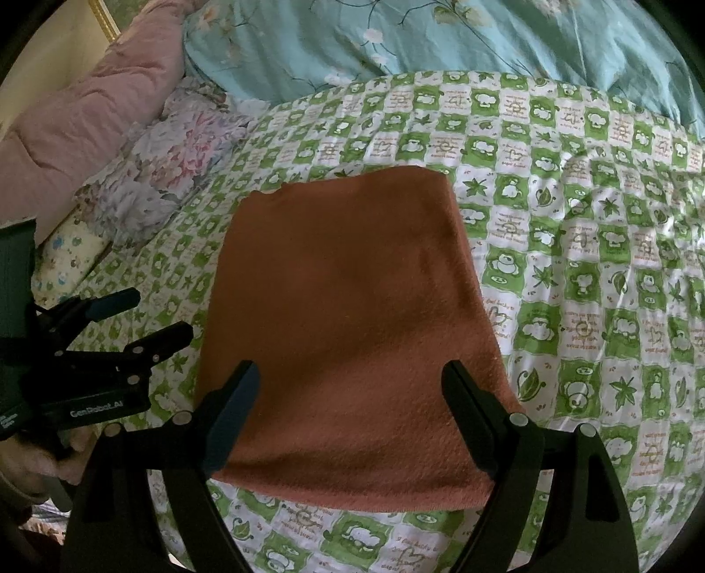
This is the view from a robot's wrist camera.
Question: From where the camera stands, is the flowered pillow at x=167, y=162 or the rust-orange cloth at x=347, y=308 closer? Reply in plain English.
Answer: The rust-orange cloth, I think.

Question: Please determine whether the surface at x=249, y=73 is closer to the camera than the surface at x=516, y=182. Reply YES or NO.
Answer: NO

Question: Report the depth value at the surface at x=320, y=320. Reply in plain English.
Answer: I'd estimate 18.4 centimetres.

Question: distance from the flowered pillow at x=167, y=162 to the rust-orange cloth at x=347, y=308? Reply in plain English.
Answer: Just about 50.1 centimetres.

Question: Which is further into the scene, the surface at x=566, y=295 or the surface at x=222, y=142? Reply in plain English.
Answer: The surface at x=222, y=142 is the farther one.

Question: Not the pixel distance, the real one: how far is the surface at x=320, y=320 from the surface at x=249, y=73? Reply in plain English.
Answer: Straight line: 53.2 centimetres.

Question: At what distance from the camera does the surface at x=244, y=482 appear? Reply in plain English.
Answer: It's about 15.2 centimetres away.

